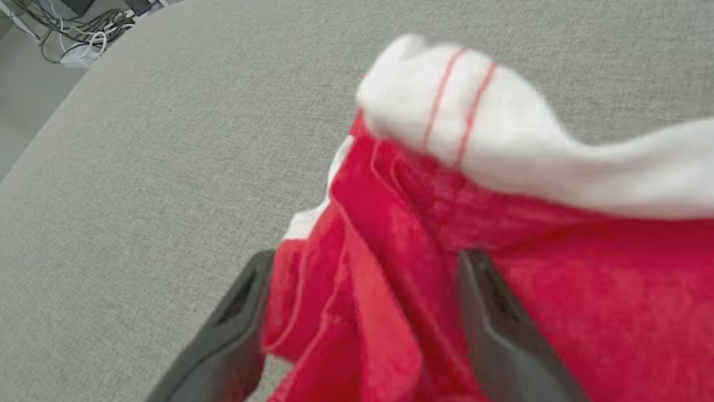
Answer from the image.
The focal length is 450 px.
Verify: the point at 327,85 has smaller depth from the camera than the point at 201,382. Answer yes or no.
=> No.
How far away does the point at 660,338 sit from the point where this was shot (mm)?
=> 103 millimetres.
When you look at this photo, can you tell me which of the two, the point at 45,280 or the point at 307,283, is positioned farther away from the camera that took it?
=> The point at 45,280.
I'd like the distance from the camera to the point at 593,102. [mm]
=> 152 millimetres.
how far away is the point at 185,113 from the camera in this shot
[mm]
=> 284 millimetres.
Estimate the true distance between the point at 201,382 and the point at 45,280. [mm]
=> 246 millimetres.
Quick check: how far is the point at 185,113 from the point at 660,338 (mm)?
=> 269 millimetres.
